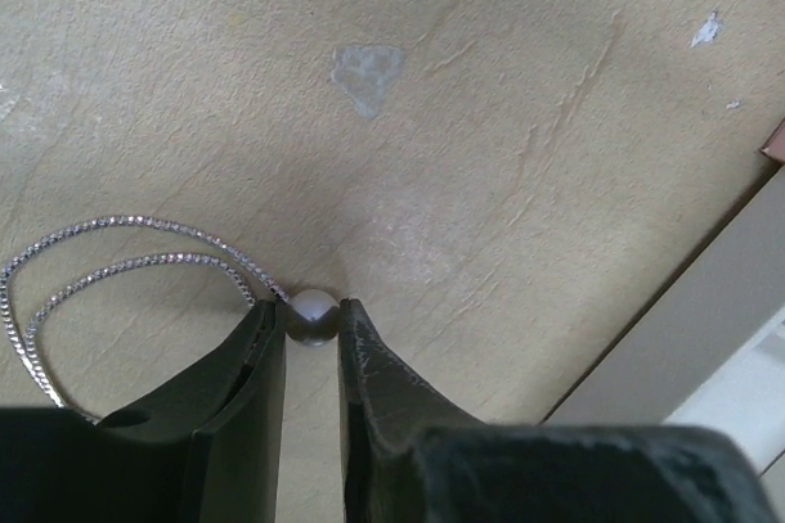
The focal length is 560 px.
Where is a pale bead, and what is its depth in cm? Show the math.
Position in the image: (312, 316)
Opposite edges: (312, 289), (312, 346)
Size in the image = 346 - 289 = 57 px
Real size: about 1.6 cm
Distance from the camera = focal length * real size / size in the image = 560 * 1.6 / 57 = 15.7 cm
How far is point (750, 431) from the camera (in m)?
0.189
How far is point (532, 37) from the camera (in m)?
0.130
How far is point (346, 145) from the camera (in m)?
0.136
